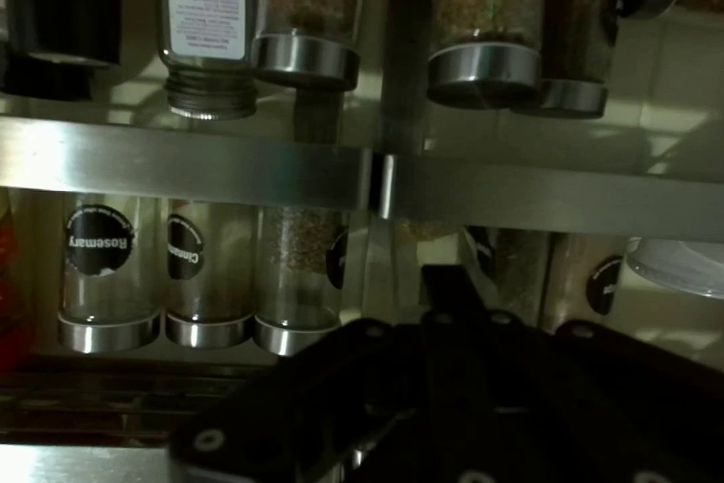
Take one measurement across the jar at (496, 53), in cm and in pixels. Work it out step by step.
Real span: about 3.9 cm
Endpoints: (434, 52), (540, 55)
Apparent span = sqrt((540 - 434)^2 + (55 - 52)^2) = 106 px
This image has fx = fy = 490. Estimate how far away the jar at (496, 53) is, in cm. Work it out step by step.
Distance = focal length * real span / apparent span = 490 * 3.9 / 106 = 18.0 cm
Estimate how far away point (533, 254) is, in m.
0.234
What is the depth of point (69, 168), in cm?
17.6
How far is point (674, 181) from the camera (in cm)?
19.8
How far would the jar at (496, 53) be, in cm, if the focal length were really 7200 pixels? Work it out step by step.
Distance = focal length * real span / apparent span = 7200 * 3.9 / 106 = 264.9 cm
